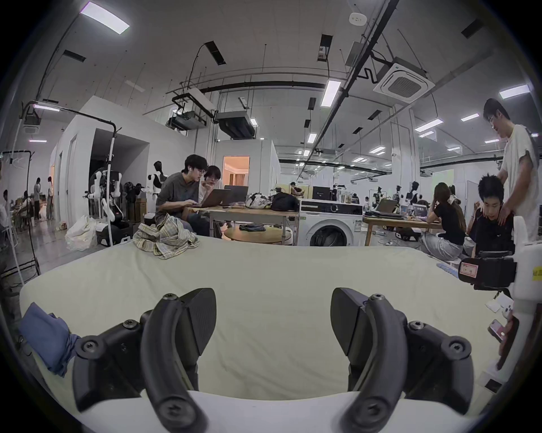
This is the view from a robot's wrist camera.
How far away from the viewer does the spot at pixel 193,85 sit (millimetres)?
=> From the viewpoint of this photo, the spot at pixel 193,85 is 3350 millimetres away.
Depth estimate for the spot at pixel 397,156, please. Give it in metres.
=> The depth of the spot at pixel 397,156 is 4.809 metres.
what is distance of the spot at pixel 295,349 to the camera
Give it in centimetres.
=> Measured from the camera, the spot at pixel 295,349 is 25.2 centimetres away.
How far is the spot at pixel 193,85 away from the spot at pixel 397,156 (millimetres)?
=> A string stretched from the spot at pixel 193,85 to the spot at pixel 397,156 would measure 7640 millimetres.
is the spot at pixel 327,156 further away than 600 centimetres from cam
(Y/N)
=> Y
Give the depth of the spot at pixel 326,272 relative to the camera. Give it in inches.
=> The spot at pixel 326,272 is at a depth of 24.5 inches.
